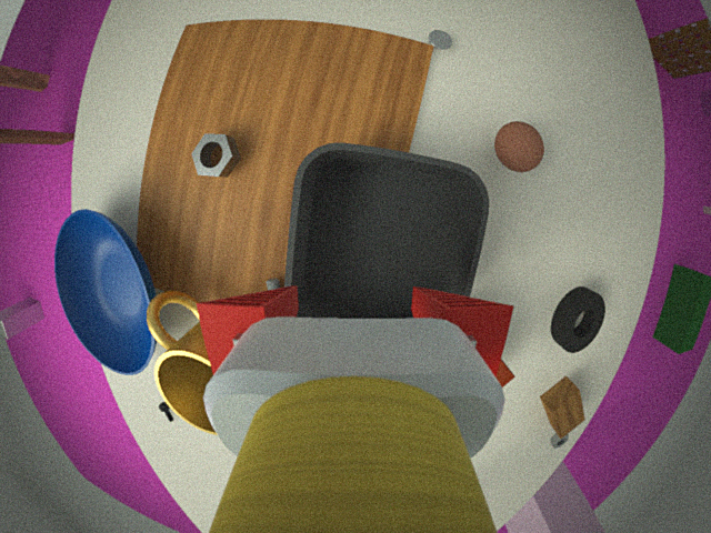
the ball at pixel <519, 147> depth from viewpoint (centimetres) ... 15.5
the spot at pixel <566, 219> depth from viewpoint (centimetres) ... 20.2
the bowl at pixel <104, 291> depth from viewpoint (centimetres) ... 22.0
the bin at pixel <381, 230> depth from viewpoint (centimetres) ... 20.2
the coin at pixel <440, 39> depth from viewpoint (centimetres) ... 16.2
